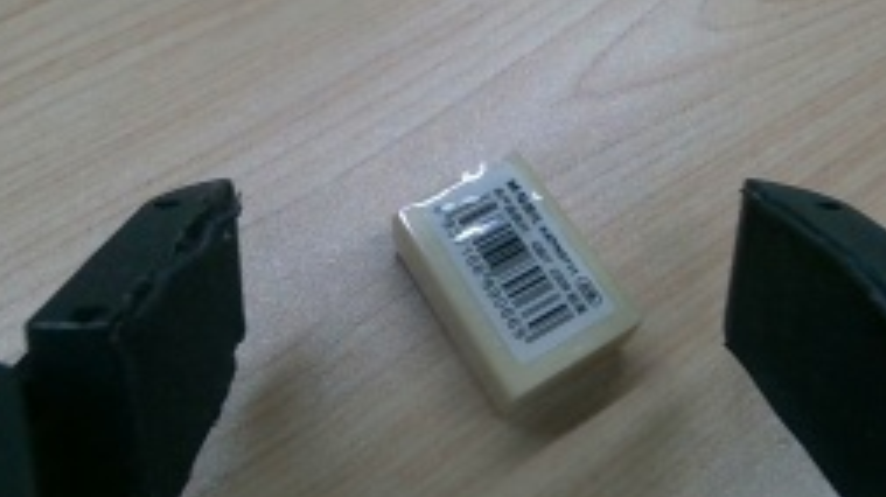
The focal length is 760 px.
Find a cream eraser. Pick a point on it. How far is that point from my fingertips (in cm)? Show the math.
Where the fingertips would meet: pixel (478, 236), depth ≈ 11.4 cm
Cream eraser: pixel (534, 313), depth ≈ 10.6 cm
Forward = object depth - fingertip depth = 10.6 - 11.4 = -0.8 cm
Right of the fingertips ≈ 0.7 cm
Down from the fingertips ≈ 1.0 cm
Distance = sqrt(forward^2 + right^2 + down^2) = sqrt((-0.8)^2 + 0.7^2 + 1.0^2) = 1.5 cm
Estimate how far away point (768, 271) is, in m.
0.086
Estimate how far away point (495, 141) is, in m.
0.133
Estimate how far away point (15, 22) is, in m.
0.145
